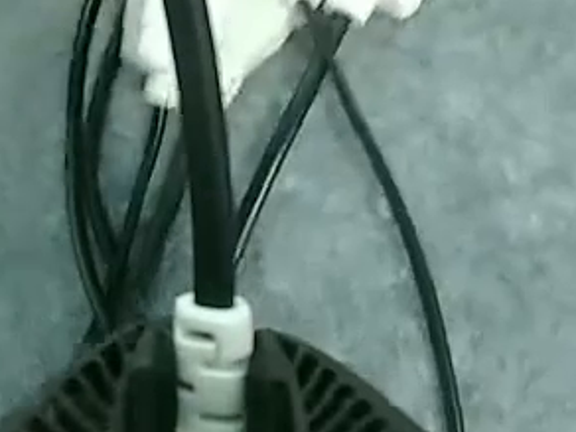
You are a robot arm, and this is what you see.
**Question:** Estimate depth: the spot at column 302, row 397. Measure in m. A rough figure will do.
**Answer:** About 0.11 metres.

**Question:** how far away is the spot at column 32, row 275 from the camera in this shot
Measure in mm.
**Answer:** Approximately 238 millimetres.

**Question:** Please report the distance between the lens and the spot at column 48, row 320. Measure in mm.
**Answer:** Its depth is about 234 millimetres.

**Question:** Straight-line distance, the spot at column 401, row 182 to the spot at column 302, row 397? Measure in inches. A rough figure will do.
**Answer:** About 5 inches apart.

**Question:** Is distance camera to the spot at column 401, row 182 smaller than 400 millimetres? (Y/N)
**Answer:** Y

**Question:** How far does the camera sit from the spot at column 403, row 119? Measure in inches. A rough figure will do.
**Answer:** 9 inches.

